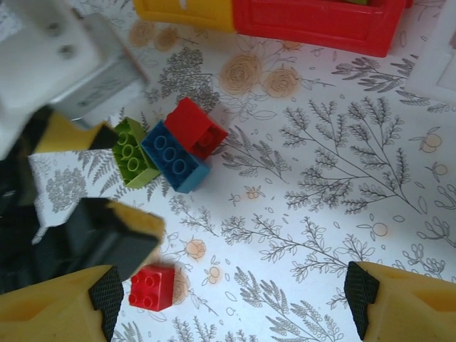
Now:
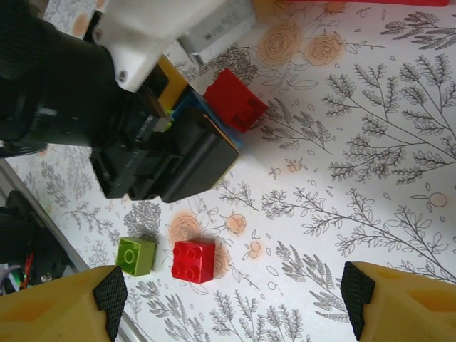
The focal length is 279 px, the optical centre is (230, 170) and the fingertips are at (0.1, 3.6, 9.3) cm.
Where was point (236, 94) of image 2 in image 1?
[196, 122]
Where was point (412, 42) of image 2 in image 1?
[359, 83]
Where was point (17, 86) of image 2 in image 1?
out of view
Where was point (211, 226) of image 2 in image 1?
[171, 251]
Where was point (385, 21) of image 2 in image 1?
[335, 62]
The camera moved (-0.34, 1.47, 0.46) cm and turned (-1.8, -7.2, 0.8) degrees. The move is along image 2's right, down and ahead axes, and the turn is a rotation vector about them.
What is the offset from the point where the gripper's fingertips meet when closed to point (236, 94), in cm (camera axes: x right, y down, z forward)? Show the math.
Match in image 1: (196, 122)
Lens distortion: small
Corrected for the turn = (196, 122) rotated by (1.8, 7.2, -0.8) degrees = (230, 114)
Disparity in y = 114 - 94 = 20 px
Pixels from centre = 114 - 170 = -56 px
Depth = (focal length * move down - pixels from centre * move ahead) / disparity = (279 * 1.47 - (-56) * 0.46) / 20 = (410.13 - (-25.76)) / 20 = 435.89 / 20 = 21.8 cm
Right of the camera = (x - centre x) * depth / focal length = (236 - 230) * 21.8 / 279 = 0.5 cm
Down from the camera = (y - centre y) * depth / focal length = (94 - 170) * 21.8 / 279 = -5.9 cm
Offset = (right, down, depth) - fingertips = (0.5, -5.9, 21.8) - (0.1, 3.6, 9.3) = (0.4, -9.5, 12.5) cm
Is that point where the fingertips would close? no
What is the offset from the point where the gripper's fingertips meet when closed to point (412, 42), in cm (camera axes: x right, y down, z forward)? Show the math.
Match in image 1: (359, 83)
Lens distortion: small
Corrected for the turn = (359, 83) rotated by (1.8, 7.2, -0.8) degrees = (405, 65)
Disparity in y = 65 - 42 = 23 px
Pixels from centre = 65 - 170 = -105 px
Depth = (focal length * move down - pixels from centre * move ahead) / disparity = (279 * 1.47 - (-105) * 0.46) / 23 = (410.13 - (-48.3)) / 23 = 458.43 / 23 = 19.9 cm
Right of the camera: about 13.2 cm
Down from the camera: about -9.3 cm
Offset = (right, down, depth) - fingertips = (13.2, -9.3, 19.9) - (0.1, 3.6, 9.3) = (13.1, -12.9, 10.6) cm
Is that point where the fingertips would close? no
